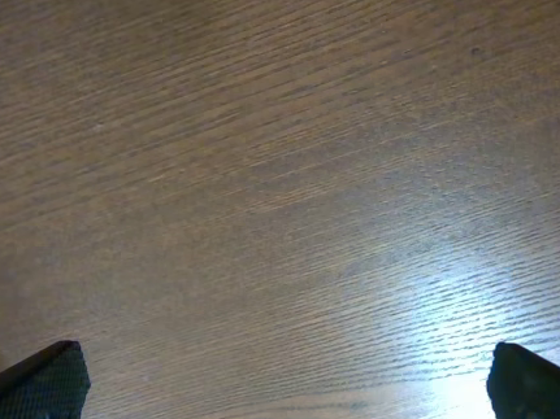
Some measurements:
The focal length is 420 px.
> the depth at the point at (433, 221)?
Around 0.217 metres
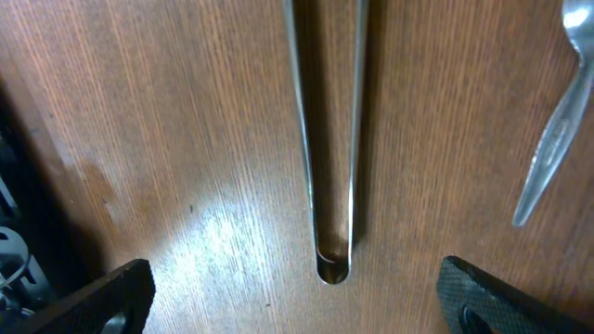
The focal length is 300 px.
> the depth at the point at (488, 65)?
Around 0.132 metres
